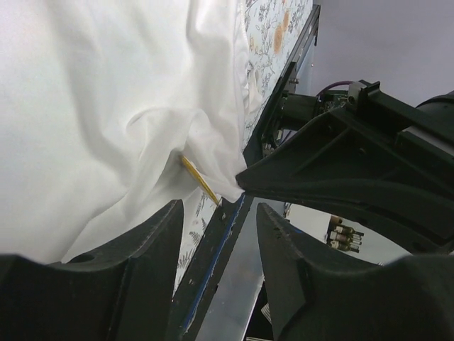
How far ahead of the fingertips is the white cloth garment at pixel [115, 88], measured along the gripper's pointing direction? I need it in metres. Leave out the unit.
0.043
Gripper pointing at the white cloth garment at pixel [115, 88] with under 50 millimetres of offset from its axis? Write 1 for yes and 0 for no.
0
